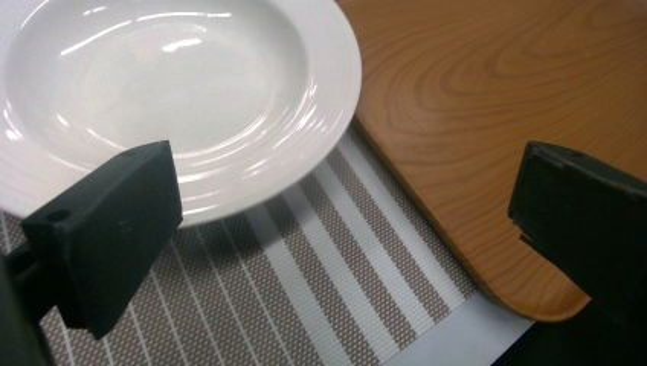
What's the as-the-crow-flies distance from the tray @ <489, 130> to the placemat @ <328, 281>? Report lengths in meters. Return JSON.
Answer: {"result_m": 0.150}
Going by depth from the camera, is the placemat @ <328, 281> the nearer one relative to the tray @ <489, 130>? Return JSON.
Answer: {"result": true}
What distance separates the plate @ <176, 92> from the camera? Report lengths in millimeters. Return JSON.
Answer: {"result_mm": 196}
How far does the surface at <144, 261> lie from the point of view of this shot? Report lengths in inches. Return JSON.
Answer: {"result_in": 2.8}
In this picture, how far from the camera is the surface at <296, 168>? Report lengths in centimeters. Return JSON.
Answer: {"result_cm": 15.5}
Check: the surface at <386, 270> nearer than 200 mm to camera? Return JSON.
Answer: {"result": true}
